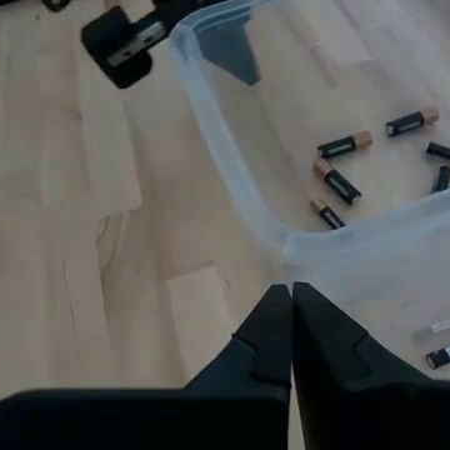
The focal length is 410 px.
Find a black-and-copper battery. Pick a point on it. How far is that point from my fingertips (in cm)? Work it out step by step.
Where the fingertips would meet: at (282, 295), depth ≈ 10.9 cm
Black-and-copper battery: at (330, 175), depth ≈ 34.9 cm
Ahead = object depth - fingertip depth = 34.9 - 10.9 = 24.0 cm
Right of the fingertips ≈ 6.4 cm
Down from the fingertips ≈ -6.2 cm
Distance = sqrt(ahead^2 + right^2 + down^2) = sqrt(24.0^2 + 6.4^2 + (-6.2)^2) = 25.6 cm
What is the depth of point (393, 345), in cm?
28.0
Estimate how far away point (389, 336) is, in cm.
28.4
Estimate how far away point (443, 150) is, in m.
0.354
